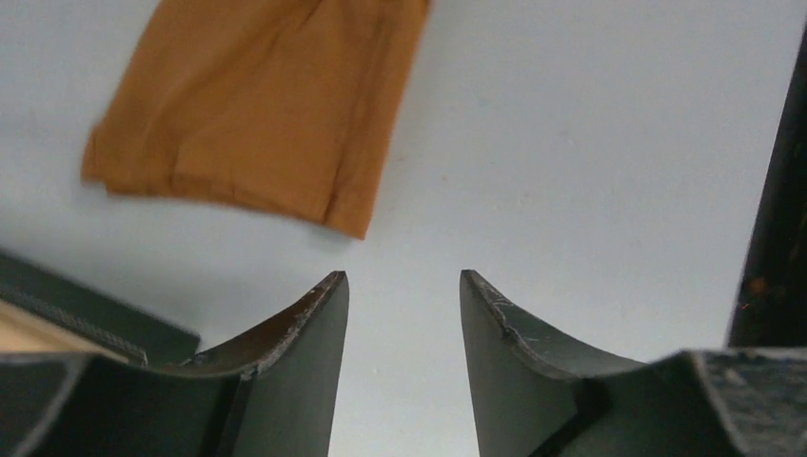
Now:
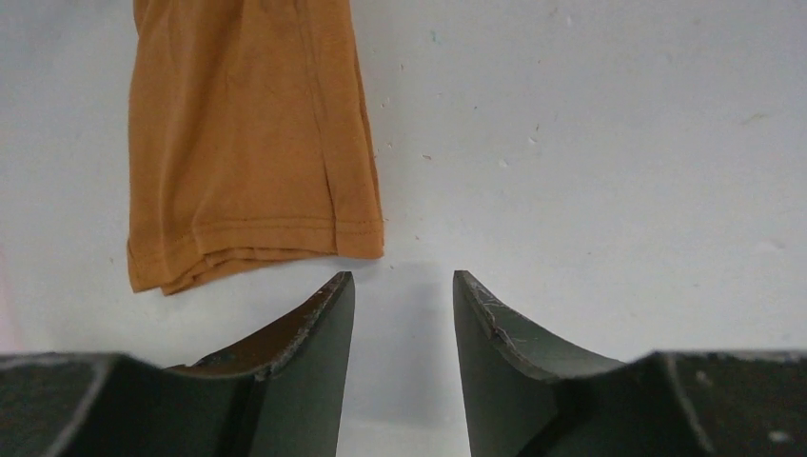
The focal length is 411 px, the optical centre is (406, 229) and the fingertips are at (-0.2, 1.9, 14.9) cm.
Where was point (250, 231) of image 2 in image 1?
[240, 175]
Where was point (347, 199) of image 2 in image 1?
[354, 186]
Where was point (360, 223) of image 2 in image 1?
[359, 209]
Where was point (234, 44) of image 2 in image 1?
[298, 22]
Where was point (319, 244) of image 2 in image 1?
[309, 210]
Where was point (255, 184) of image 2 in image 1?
[264, 138]
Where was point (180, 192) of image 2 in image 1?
[179, 112]
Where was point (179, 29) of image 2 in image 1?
out of view
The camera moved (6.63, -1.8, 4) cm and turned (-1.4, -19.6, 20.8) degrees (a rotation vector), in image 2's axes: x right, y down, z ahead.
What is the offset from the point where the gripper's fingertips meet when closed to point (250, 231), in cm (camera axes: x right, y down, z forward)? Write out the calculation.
In image 1: (240, 175)
Lens distortion: small
Without the rotation = (240, 175) rotated by (1.4, 19.6, -20.8) degrees = (377, 203)
Shift in x = 377 - 250 = 127 px
Pixels from centre = 377 - 406 = -29 px
Depth = (focal length * move right - pixels from centre * move ahead) / shift = (411 * 6.63 - (-29) * 4) / 127 = (2724.93 - (-116)) / 127 = 2840.93 / 127 = 22.4 cm
Right of the camera = (x - centre x) * depth / focal length = (250 - 406) * 22.4 / 411 = -8.5 cm
Down from the camera = (y - centre y) * depth / focal length = (231 - 229) * 22.4 / 411 = 0.1 cm
Offset = (right, down, depth) - fingertips = (-8.5, 0.1, 22.4) - (-0.2, 1.9, 14.9) = (-8.3, -1.8, 7.5) cm
Between the fingers? no
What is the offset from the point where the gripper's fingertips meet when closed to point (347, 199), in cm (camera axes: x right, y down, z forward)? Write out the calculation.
In image 1: (354, 186)
Lens distortion: small
Without the rotation = (354, 186) rotated by (1.4, 19.6, -20.8) degrees = (479, 171)
Shift in x = 479 - 347 = 132 px
Pixels from centre = 479 - 406 = 73 px
Depth = (focal length * move right - pixels from centre * move ahead) / shift = (411 * 6.63 - 73 * 4) / 132 = (2724.93 - 292) / 132 = 2432.93 / 132 = 18.4 cm
Right of the camera = (x - centre x) * depth / focal length = (347 - 406) * 18.4 / 411 = -2.6 cm
Down from the camera = (y - centre y) * depth / focal length = (199 - 229) * 18.4 / 411 = -1.3 cm
Offset = (right, down, depth) - fingertips = (-2.6, -1.3, 18.4) - (-0.2, 1.9, 14.9) = (-2.4, -3.2, 3.5) cm
Between the fingers? no
